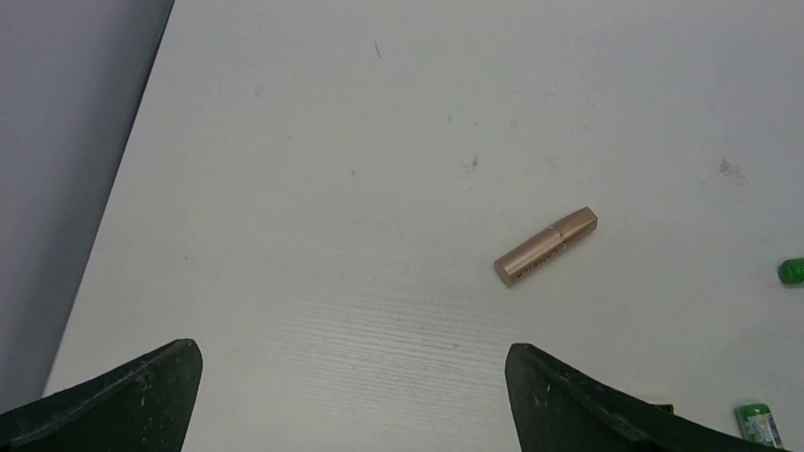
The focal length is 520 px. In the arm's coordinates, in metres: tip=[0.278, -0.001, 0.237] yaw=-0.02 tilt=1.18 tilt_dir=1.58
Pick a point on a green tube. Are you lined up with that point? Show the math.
Green tube: at (792, 271)
Spot straight below the gripper: (380, 411)
Error right in the picture ≈ 0.285 m
Error up in the picture ≈ 0.094 m
Picture right, in the arm's axes = (cos(yaw), sin(yaw)) = (cos(-0.02), sin(-0.02)) = (1.000, -0.020)
Picture up, in the arm's axes = (-sin(yaw), cos(yaw)) = (0.020, 1.000)
Move = error right × picture right + error up × picture up = 0.285 × (1.000, -0.020) + 0.094 × (0.020, 1.000) = (0.287, 0.088) m
Target = tip + move = (0.278, -0.001) + (0.287, 0.088) = (0.565, 0.087) m
Length of the move = √(0.287² + 0.088²) = 0.300 m
Lined up (within 0.02 m)? 0.300 ≥ 0.02, so no
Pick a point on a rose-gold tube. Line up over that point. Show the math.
Rose-gold tube: at (546, 246)
Spot straight below the gripper: (380, 411)
Error right in the picture ≈ 0.117 m
Error up in the picture ≈ 0.113 m
Picture right, in the arm's axes = (cos(yaw), sin(yaw)) = (cos(-0.02), sin(-0.02)) = (1.000, -0.020)
Picture up, in the arm's axes = (-sin(yaw), cos(yaw)) = (0.020, 1.000)
Move = error right × picture right + error up × picture up = 0.117 × (1.000, -0.020) + 0.113 × (0.020, 1.000) = (0.119, 0.111) m
Target = tip + move = (0.278, -0.001) + (0.119, 0.111) = (0.397, 0.110) m
Length of the move = √(0.119² + 0.111²) = 0.163 m
Lined up to begin with (within 0.02 m)? 0.163 ≥ 0.02, so no
